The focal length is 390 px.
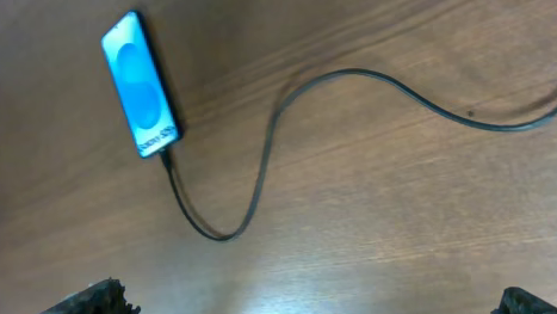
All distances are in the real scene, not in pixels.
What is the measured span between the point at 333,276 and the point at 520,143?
0.649ft

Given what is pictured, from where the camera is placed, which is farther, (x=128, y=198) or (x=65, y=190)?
(x=65, y=190)

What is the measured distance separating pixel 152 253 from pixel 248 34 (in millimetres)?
297

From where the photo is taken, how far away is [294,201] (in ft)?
1.231

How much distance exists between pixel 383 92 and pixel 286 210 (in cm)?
14.7

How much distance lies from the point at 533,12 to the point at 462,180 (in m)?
0.129

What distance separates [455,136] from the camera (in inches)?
11.34

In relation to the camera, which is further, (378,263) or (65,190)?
(65,190)

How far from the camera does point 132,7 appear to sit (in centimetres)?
47.2

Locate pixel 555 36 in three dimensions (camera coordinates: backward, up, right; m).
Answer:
(-0.246, 0.082, 0.189)

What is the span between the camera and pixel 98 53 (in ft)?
1.693

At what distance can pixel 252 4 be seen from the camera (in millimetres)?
379

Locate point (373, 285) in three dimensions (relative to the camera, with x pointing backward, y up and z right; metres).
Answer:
(-0.338, -0.115, 0.086)

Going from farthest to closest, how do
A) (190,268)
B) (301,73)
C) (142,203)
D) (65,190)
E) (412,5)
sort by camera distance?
(65,190), (142,203), (190,268), (301,73), (412,5)

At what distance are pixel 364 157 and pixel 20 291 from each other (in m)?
0.671

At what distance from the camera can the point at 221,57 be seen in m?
0.406

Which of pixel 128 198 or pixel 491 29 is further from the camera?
pixel 128 198

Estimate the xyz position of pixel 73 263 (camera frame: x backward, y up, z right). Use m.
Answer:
(-0.601, -0.158, -0.302)

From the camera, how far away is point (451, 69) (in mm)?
285

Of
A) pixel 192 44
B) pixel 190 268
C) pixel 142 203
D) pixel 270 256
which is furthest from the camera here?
pixel 142 203

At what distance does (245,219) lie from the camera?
41.0 centimetres

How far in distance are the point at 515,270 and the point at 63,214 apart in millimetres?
591

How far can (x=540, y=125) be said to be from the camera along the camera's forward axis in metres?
0.255
